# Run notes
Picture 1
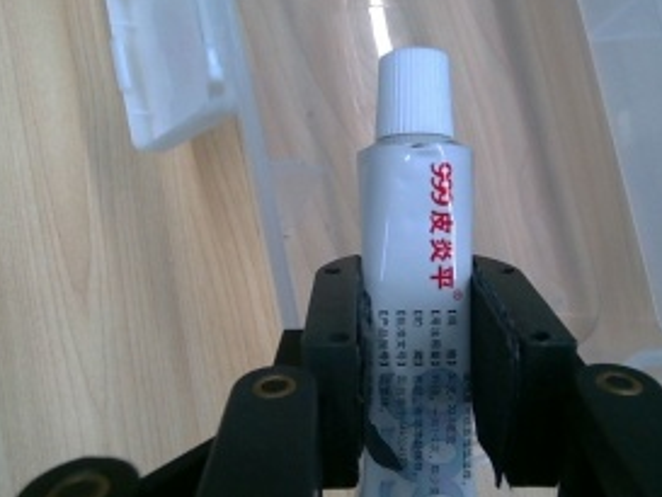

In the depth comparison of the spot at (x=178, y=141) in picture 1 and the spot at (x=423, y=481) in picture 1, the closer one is the spot at (x=423, y=481) in picture 1.
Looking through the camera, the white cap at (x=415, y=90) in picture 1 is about 4 inches away.
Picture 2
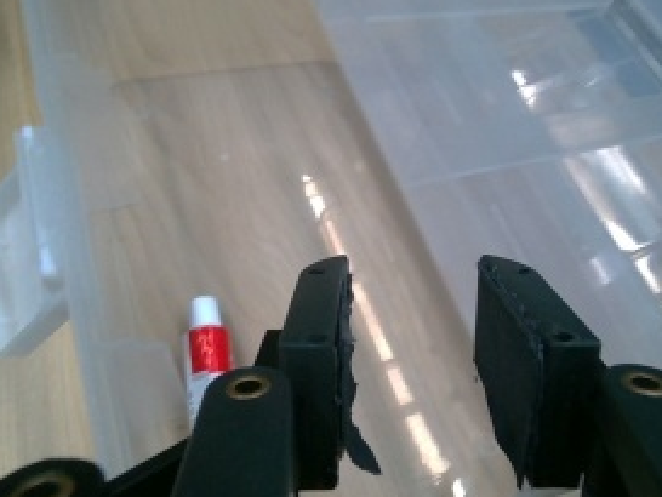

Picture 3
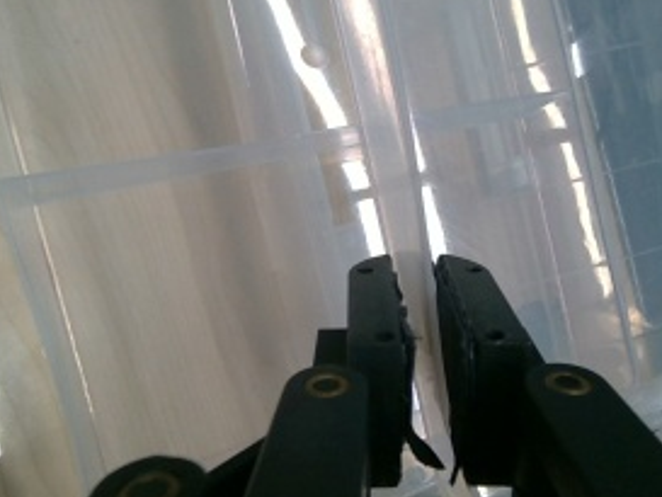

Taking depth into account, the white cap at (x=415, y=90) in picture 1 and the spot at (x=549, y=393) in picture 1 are 2 inches apart.
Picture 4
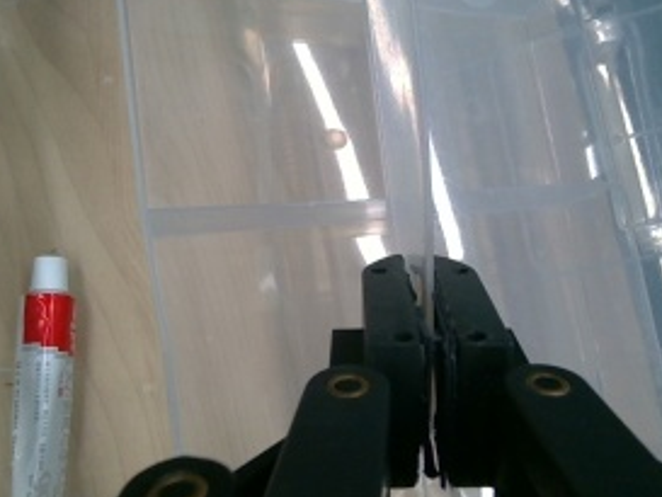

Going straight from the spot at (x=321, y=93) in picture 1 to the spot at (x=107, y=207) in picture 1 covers 5 inches.
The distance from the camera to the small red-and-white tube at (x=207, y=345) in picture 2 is 9 inches.
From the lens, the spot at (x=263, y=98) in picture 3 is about 11 inches away.
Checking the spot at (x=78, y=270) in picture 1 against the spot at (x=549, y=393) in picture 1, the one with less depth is the spot at (x=549, y=393) in picture 1.
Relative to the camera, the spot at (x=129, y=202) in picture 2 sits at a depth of 12 inches.
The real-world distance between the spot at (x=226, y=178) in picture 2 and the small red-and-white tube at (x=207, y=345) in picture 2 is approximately 4 inches.
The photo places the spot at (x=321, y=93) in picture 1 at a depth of 11 inches.
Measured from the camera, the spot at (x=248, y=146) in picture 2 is 13 inches away.
